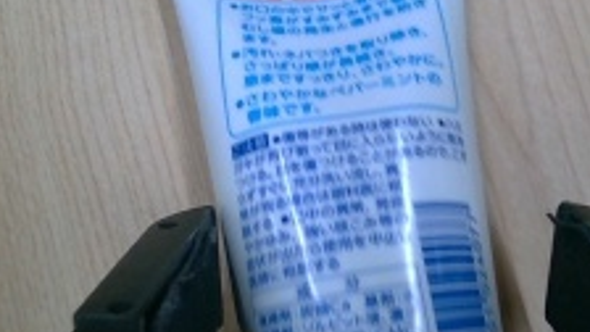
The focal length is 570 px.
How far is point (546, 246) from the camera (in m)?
0.119
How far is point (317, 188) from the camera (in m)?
0.089
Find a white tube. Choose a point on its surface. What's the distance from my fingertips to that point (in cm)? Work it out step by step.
Where the fingertips would meet: pixel (384, 236), depth ≈ 11.2 cm
White tube: pixel (348, 151), depth ≈ 9.0 cm
Ahead = object depth - fingertip depth = 9.0 - 11.2 = -2.2 cm
Right of the fingertips ≈ -0.7 cm
Down from the fingertips ≈ -1.5 cm
Total distance = √(ahead² + right² + down²) = √((-2.2)² + (-0.7)² + (-1.5)²) = 2.8 cm
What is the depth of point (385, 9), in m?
0.101
